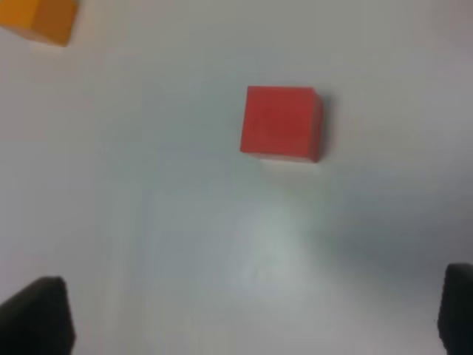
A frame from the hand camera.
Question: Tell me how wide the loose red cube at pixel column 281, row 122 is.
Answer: ~5.1 centimeters

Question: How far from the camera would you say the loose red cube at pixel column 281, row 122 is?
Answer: ~25.9 centimeters

